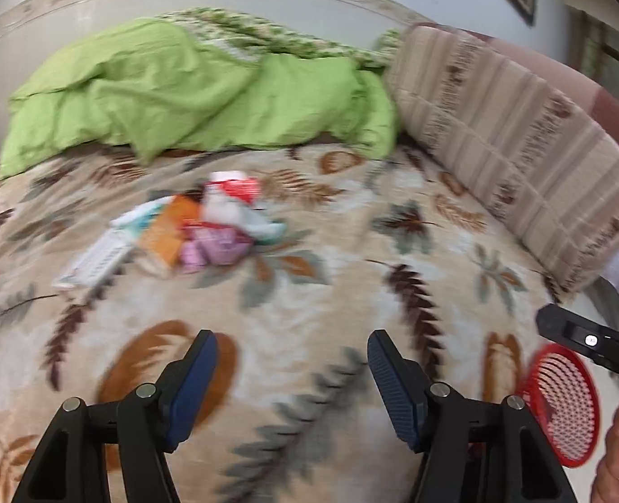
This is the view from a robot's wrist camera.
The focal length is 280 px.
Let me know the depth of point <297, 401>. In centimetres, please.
Approximately 20.6 centimetres.

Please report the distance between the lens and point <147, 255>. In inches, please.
Approximately 10.4 inches.

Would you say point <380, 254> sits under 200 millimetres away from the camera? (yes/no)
No.

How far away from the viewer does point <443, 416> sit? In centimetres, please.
Approximately 6.2 centimetres.

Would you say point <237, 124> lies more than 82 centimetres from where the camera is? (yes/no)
No.

